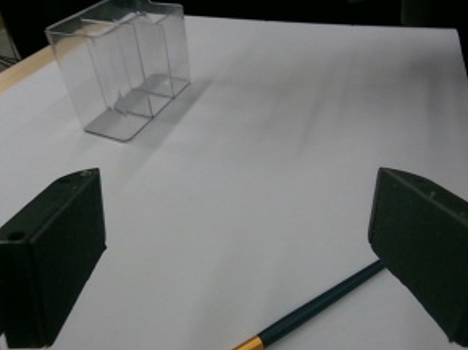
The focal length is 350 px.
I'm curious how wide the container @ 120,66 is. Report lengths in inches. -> 5.0 in
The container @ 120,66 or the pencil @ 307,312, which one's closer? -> the pencil
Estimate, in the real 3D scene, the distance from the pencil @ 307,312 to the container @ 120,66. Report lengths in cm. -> 22.8 cm
